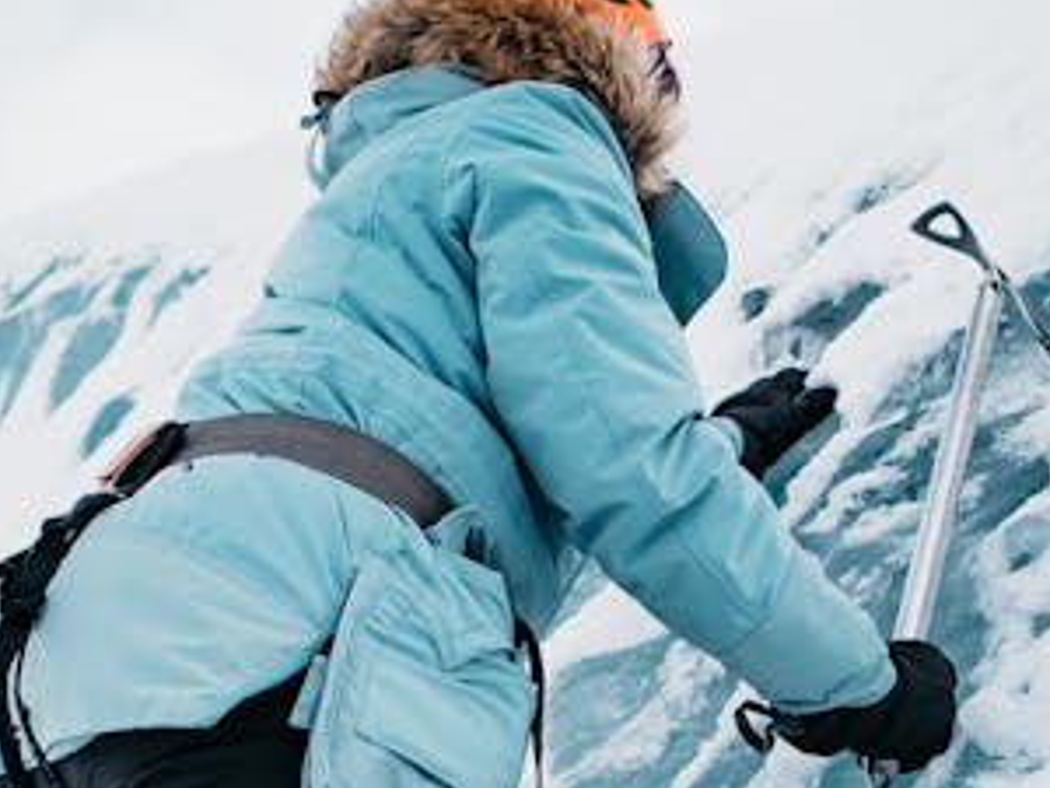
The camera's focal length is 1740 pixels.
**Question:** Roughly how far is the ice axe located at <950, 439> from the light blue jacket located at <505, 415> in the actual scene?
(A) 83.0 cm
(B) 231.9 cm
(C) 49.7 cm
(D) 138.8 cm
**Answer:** C

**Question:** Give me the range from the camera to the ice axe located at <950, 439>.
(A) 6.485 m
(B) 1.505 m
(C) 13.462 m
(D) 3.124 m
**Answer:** B

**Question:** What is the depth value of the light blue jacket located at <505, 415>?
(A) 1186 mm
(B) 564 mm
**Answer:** A

